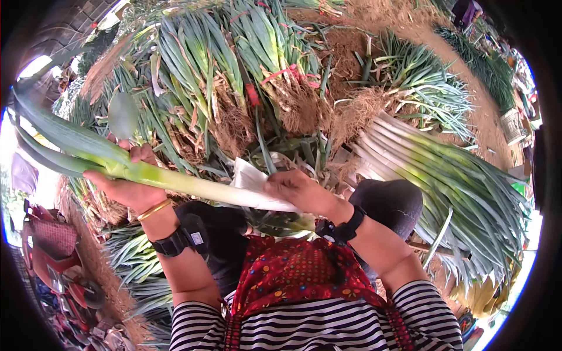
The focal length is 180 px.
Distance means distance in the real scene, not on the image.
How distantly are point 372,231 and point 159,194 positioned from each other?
13.43 inches

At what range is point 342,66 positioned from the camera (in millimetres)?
967

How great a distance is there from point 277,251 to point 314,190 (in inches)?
10.23

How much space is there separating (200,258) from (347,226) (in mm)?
268

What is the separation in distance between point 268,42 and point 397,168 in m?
0.706

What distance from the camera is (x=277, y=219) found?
73.3cm

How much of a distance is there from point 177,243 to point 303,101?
26.89 inches

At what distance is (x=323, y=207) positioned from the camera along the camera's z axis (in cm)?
28.2

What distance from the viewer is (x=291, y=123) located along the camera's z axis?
2.404ft

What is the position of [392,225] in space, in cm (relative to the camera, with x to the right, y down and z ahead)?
(27.2, 12.4, 33.2)

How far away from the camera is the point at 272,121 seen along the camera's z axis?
765mm

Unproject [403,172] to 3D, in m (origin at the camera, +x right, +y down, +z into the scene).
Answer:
(0.399, 0.005, 0.448)

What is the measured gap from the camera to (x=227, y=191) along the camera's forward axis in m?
0.261

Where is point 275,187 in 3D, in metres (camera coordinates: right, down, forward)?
(0.003, 0.026, 0.281)

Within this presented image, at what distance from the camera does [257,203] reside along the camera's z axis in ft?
0.928

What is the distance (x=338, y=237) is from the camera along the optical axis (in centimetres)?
31.6

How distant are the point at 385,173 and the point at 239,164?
0.451 m

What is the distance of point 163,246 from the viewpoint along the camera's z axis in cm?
22.2
